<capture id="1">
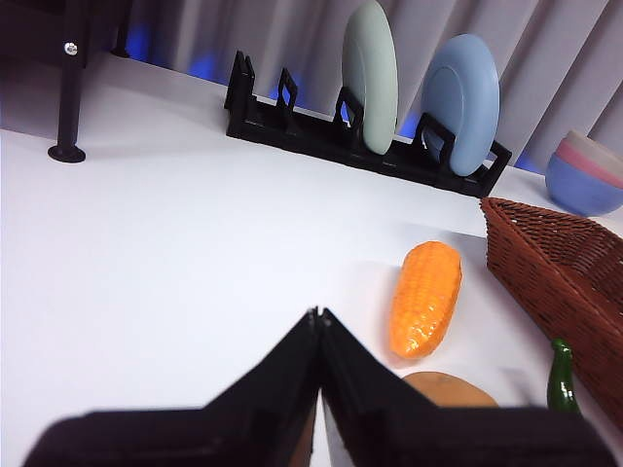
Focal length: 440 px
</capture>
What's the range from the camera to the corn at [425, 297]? approximately 30.6 cm
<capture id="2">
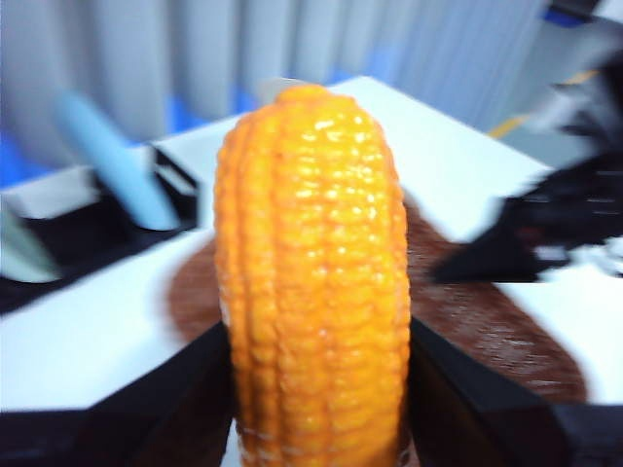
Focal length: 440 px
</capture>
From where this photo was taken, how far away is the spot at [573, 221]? approximately 29.3 cm
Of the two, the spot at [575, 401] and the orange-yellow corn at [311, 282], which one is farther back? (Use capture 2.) the spot at [575, 401]
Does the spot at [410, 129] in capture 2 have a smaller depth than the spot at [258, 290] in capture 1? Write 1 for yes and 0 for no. 0
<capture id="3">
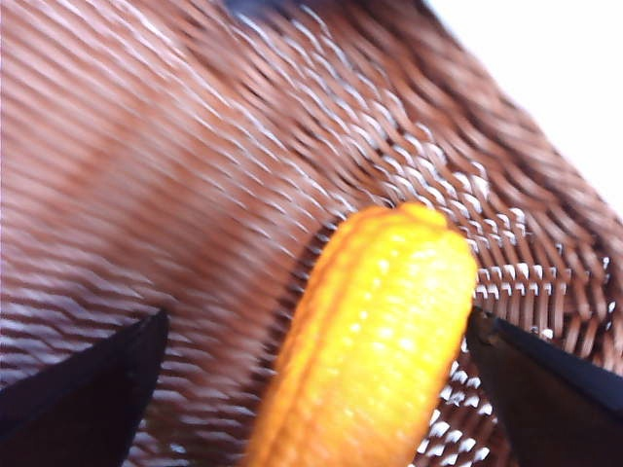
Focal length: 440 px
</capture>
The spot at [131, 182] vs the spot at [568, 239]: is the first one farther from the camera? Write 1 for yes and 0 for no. 0
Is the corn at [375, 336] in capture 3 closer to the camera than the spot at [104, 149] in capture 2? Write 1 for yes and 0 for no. 1
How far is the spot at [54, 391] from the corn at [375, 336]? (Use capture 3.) approximately 5.4 cm
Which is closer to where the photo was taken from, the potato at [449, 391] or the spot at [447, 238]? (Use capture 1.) the potato at [449, 391]
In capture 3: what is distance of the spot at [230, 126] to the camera approximately 10.9 cm
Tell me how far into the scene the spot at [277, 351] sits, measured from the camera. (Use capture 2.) approximately 9.3 cm
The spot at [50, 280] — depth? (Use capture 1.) approximately 26.9 cm
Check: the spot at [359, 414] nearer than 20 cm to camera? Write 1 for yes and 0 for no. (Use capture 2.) 1
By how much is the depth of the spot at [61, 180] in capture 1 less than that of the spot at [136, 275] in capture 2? 20.5 cm
